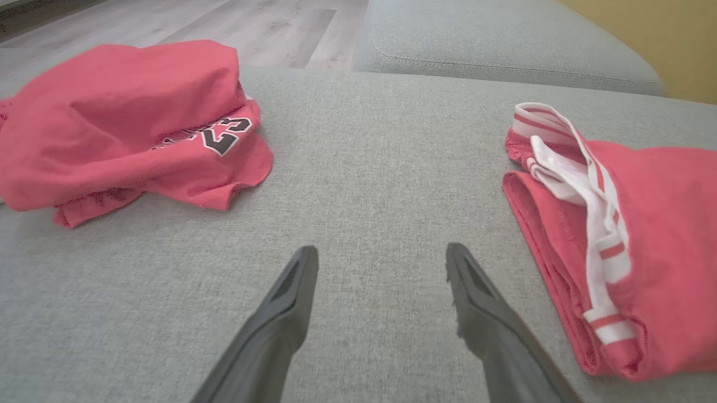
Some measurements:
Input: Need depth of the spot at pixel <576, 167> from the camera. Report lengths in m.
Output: 0.173 m.
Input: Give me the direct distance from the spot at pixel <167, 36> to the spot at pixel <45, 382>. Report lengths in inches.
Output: 75.7 in.
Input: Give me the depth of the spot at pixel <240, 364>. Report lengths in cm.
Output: 6.3 cm.
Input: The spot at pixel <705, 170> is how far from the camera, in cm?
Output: 17.8 cm.
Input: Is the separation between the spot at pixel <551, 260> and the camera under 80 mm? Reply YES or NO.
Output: NO.
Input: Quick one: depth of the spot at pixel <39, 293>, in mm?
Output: 165 mm.
